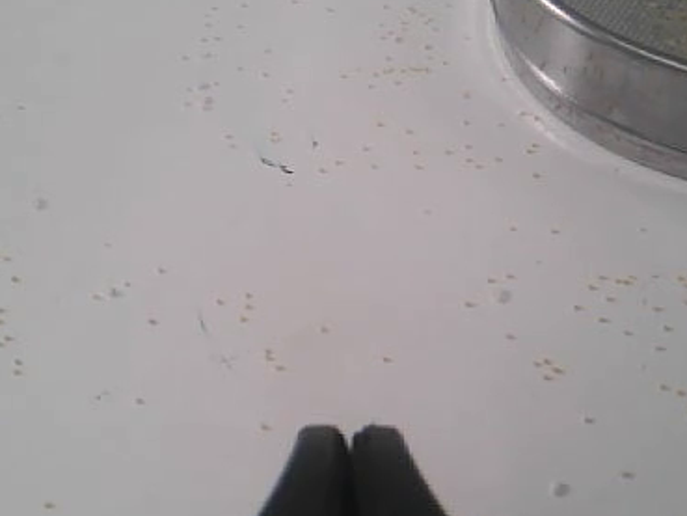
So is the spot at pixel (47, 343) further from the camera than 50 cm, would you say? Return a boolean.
False
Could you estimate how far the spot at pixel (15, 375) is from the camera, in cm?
About 27.0 cm.
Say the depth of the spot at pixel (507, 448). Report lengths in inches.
About 9.6 in.
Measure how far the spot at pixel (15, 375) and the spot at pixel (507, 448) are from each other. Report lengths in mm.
About 143 mm.
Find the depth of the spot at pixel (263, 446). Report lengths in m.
About 0.250 m.
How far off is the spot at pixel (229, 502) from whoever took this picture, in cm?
About 24.0 cm.
